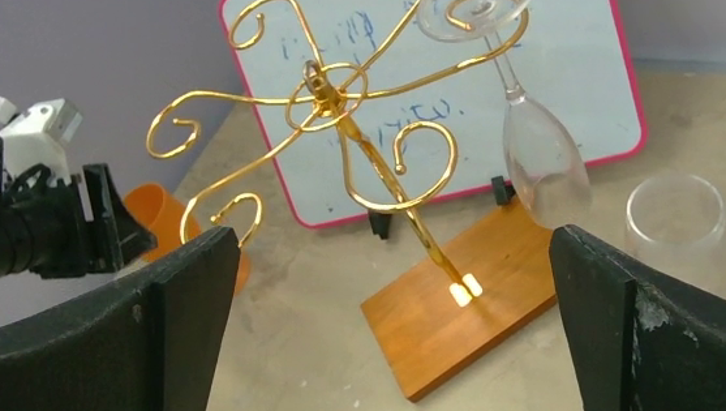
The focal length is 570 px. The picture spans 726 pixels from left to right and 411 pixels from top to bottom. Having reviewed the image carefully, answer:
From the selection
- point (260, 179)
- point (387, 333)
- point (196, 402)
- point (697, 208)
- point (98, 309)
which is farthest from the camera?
point (260, 179)

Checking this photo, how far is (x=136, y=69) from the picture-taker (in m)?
0.888

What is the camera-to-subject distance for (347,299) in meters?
0.663

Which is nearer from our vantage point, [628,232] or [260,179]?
[628,232]

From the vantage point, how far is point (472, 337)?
1.790ft

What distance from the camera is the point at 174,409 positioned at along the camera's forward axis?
11.1 centimetres

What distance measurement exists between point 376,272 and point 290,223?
16.4 cm

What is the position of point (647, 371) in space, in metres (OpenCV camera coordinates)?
(0.047, 0.027, 0.092)

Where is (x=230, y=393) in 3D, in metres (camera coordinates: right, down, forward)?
(-0.151, 0.214, 0.668)

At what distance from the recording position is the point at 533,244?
0.567m

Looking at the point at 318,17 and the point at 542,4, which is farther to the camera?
the point at 318,17

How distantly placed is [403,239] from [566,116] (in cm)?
23.2

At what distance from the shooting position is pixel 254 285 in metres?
0.740

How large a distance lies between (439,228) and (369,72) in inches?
7.67

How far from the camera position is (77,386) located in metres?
0.079

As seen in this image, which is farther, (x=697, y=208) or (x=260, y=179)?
(x=260, y=179)

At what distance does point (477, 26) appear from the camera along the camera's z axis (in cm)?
30.2

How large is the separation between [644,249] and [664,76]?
0.350 m

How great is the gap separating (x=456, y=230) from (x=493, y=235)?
0.192 feet

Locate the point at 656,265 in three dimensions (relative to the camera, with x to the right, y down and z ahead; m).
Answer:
(0.199, 0.041, 0.373)

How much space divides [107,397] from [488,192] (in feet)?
1.946

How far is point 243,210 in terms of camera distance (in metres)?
0.828

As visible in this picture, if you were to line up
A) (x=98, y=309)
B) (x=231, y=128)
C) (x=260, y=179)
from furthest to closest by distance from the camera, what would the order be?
(x=231, y=128)
(x=260, y=179)
(x=98, y=309)
